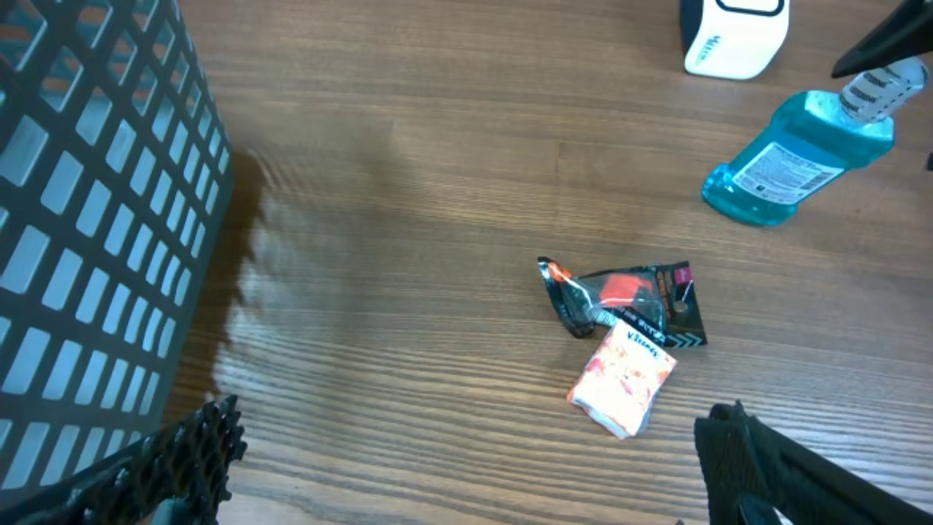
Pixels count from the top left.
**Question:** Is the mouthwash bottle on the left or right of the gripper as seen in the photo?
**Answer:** right

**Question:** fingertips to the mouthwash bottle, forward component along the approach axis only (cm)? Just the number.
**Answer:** 26.7

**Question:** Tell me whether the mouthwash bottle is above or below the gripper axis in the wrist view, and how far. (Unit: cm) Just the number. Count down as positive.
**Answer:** -0.8

